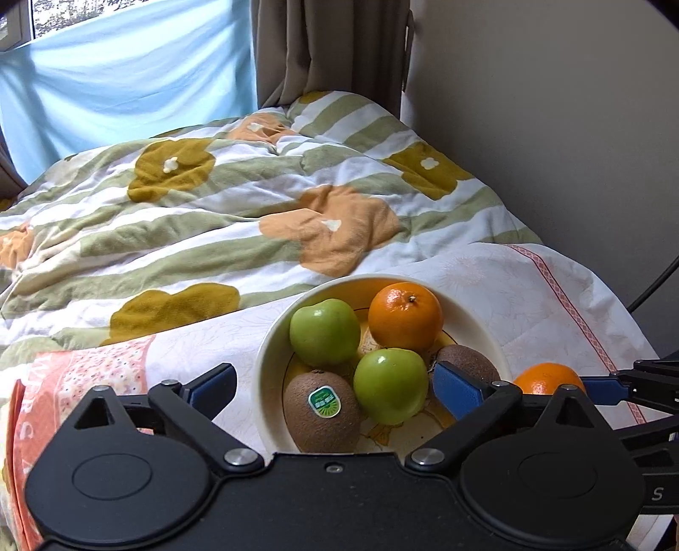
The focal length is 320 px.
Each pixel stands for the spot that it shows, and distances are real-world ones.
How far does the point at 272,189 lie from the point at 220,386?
63.2 centimetres

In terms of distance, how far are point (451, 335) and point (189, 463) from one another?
258 millimetres

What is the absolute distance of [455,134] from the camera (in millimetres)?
1017

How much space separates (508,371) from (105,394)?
263 mm

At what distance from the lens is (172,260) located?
0.557m

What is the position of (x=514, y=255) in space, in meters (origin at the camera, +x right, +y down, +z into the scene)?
(0.234, -0.050, 0.361)

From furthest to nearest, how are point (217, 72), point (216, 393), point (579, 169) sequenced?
point (217, 72) > point (579, 169) > point (216, 393)

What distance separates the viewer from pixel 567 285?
1.088ft

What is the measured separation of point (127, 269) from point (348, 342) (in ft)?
1.825

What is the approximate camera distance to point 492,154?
0.891m

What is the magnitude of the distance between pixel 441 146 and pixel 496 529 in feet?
4.294

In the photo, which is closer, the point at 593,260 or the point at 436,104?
the point at 593,260

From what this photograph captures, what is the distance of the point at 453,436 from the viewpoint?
0.069 metres

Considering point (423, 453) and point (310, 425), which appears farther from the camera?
point (310, 425)

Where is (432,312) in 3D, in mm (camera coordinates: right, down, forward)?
(77, 14, 240)

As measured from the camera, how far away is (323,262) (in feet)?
1.892

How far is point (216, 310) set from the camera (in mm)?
503

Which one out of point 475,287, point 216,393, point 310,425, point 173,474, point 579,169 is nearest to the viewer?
point 173,474

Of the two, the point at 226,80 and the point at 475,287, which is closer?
the point at 475,287

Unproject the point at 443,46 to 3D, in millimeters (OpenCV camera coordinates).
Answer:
(403, -916, 851)

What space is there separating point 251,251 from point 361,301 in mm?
349

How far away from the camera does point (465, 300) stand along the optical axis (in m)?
0.314

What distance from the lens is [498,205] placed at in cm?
65.1
